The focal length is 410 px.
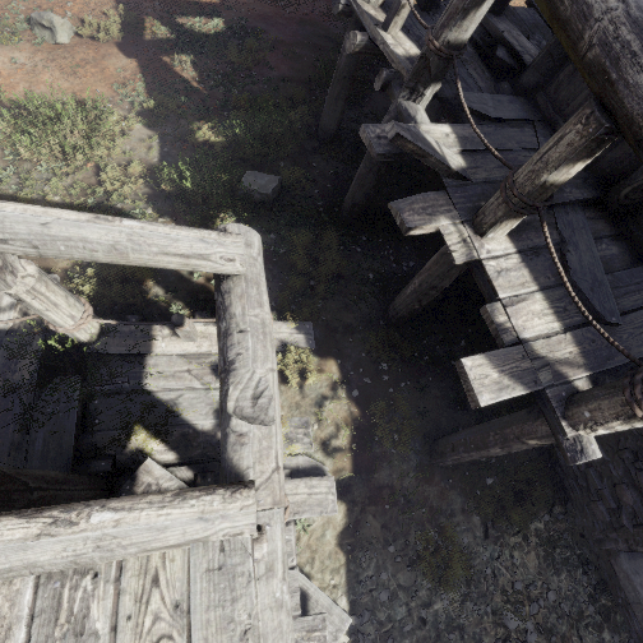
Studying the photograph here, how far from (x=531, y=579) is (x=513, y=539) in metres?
0.68

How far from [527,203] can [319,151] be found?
591cm

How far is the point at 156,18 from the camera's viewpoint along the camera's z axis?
10.5m

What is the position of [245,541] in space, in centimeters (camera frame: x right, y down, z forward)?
(-53, 155, 288)

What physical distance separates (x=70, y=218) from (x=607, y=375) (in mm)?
5337

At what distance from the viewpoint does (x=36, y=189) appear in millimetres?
7567

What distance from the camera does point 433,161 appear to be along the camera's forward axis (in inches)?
190

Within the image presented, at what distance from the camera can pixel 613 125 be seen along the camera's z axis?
3.26m

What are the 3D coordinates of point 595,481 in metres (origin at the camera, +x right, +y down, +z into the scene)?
(4.21, 2.46, 6.07)

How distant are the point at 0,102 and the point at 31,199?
273 cm

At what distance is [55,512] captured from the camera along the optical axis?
2.54 meters

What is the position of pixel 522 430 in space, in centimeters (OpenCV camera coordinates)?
(227, 123, 449)

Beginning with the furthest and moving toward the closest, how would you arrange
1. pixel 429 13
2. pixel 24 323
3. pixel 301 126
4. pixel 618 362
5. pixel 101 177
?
pixel 301 126 → pixel 101 177 → pixel 429 13 → pixel 24 323 → pixel 618 362

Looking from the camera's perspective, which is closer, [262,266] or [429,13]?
[262,266]

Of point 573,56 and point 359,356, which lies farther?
point 359,356

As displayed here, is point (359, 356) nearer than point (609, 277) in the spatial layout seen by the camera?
No

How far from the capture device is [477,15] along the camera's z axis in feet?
15.0

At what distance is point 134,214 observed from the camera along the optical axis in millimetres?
7479

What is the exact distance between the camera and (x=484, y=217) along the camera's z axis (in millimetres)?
4595

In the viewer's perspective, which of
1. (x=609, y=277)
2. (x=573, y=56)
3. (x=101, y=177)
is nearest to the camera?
(x=573, y=56)

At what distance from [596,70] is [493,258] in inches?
75.8

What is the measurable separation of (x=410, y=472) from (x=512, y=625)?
2.93 m

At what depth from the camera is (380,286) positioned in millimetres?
7277
